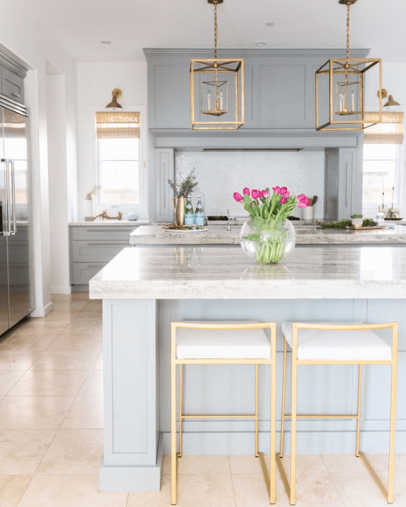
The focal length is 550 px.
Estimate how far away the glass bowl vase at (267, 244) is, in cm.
259.2
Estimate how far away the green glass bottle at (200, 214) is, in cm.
495.7
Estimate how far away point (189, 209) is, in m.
4.945
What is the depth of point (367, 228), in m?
4.926
